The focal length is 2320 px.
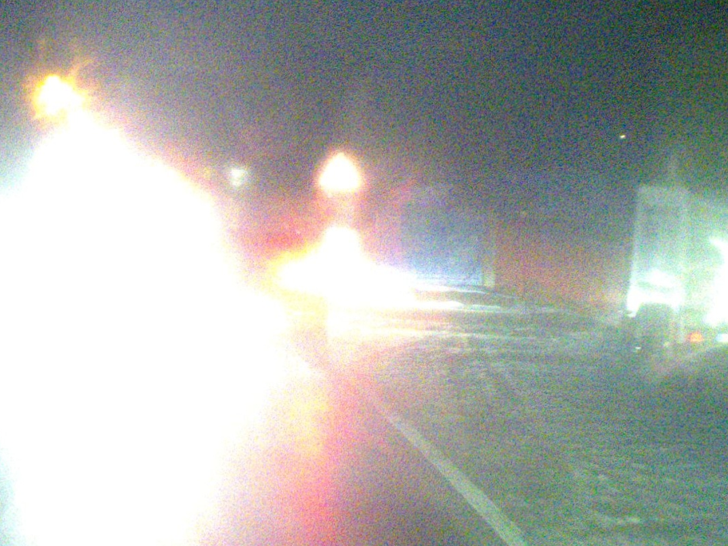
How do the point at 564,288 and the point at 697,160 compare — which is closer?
the point at 697,160

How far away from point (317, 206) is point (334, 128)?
5.96 ft

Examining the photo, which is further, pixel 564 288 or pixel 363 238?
pixel 363 238

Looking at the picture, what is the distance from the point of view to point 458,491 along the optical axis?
14066 mm

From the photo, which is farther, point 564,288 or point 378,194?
point 378,194

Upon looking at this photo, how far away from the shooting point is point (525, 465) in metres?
15.8

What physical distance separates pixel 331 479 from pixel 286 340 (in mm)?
9919

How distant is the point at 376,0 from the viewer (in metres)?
52.9

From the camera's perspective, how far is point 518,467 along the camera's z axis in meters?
15.4

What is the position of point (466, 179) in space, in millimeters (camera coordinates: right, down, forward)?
(2347, -2121, 53129)

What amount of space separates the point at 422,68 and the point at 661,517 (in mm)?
40855

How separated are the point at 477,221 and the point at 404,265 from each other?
1928mm

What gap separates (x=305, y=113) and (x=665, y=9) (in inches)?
632

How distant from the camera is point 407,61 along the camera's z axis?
174 ft

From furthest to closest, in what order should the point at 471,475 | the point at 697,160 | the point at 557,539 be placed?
the point at 697,160 → the point at 471,475 → the point at 557,539

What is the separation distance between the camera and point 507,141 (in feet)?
174

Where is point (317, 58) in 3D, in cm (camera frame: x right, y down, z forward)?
(-106, -488, 5311)

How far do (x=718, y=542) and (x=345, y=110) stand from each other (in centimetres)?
4234

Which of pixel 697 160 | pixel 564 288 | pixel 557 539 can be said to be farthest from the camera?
pixel 564 288

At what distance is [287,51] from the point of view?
53.0 m

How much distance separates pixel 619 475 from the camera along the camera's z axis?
14.6 metres

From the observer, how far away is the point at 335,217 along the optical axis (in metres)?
53.3

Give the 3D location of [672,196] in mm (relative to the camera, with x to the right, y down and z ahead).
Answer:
(4333, -1069, 32609)
